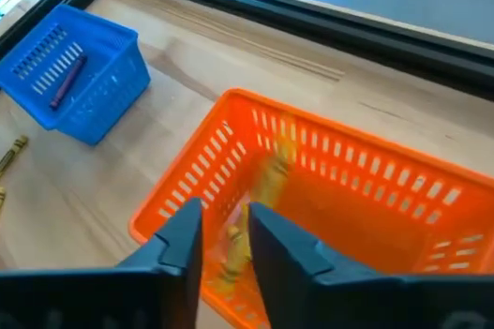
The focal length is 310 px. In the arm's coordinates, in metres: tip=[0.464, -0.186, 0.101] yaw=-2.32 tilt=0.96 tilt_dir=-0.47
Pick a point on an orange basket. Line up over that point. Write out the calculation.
Orange basket: pixel (348, 198)
Spot straight below the gripper: (279, 270)
Gap right in the image ~ 0.049 m
Gap up in the image ~ 0.040 m
Image right, in the arm's axes = (cos(yaw), sin(yaw)) = (cos(-2.32), sin(-2.32)) = (-0.681, -0.732)
Image up, in the arm's axes = (-sin(yaw), cos(yaw)) = (0.732, -0.681)
Move = gap right * image right + gap up * image up = 0.049 * (-0.681, -0.732) + 0.040 * (0.732, -0.681) = (-0.004, -0.063) m
Goal = tip + move = (0.464, -0.186) + (-0.004, -0.063) = (0.460, -0.249) m
Distance to move = sqrt((-0.004)**2 + (-0.063)**2) = 0.063 m
Already lined up (within 0.02 m)? 0.063 >= 0.02, so no
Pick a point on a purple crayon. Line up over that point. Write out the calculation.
Purple crayon: pixel (68, 82)
Spot straight below the gripper: (279, 270)
Gap right in the image ~ -0.213 m
Gap up in the image ~ 0.224 m
Image right, in the arm's axes = (cos(yaw), sin(yaw)) = (cos(-2.32), sin(-2.32)) = (-0.681, -0.732)
Image up, in the arm's axes = (-sin(yaw), cos(yaw)) = (0.732, -0.681)
Move = gap right * image right + gap up * image up = -0.213 * (-0.681, -0.732) + 0.224 * (0.732, -0.681) = (0.309, 0.003) m
Goal = tip + move = (0.464, -0.186) + (0.309, 0.003) = (0.773, -0.183) m
Distance to move = sqrt(0.309**2 + 0.003**2) = 0.309 m
Already lined up (within 0.02 m)? 0.309 >= 0.02, so no
